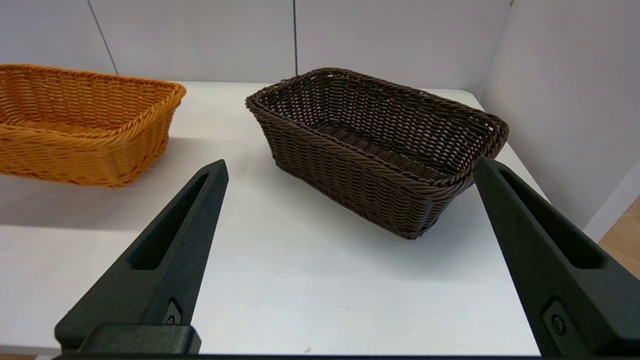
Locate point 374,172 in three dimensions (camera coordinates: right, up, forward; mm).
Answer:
(52, 10, 310)

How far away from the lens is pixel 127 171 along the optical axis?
1.277 feet

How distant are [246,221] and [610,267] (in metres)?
0.33

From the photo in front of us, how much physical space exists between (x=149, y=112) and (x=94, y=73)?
17.5 cm

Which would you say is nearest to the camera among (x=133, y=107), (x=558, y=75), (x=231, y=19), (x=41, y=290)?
(x=41, y=290)

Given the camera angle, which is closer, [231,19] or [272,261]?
[272,261]

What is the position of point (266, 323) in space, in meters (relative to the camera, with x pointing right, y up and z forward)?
(-0.046, -0.119, 0.274)

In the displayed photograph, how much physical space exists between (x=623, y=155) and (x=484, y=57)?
34.9cm

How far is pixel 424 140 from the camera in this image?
0.44 meters

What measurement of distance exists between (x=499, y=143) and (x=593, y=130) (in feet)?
0.40

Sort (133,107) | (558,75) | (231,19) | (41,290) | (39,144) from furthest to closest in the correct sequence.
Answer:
1. (231,19)
2. (133,107)
3. (558,75)
4. (39,144)
5. (41,290)

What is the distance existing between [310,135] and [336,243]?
11.9 centimetres

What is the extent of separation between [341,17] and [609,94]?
420 millimetres

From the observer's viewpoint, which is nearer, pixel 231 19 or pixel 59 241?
pixel 59 241

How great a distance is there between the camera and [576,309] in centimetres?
6.9

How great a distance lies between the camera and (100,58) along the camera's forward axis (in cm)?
67.2

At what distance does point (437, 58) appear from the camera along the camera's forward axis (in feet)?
2.04

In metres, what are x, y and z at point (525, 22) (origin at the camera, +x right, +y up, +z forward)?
(0.326, 0.254, 0.508)

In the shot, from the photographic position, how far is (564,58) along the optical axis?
42.2 cm

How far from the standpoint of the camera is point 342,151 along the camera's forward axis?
1.077ft

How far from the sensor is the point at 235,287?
0.30m

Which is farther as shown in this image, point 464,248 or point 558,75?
point 558,75

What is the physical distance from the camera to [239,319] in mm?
276
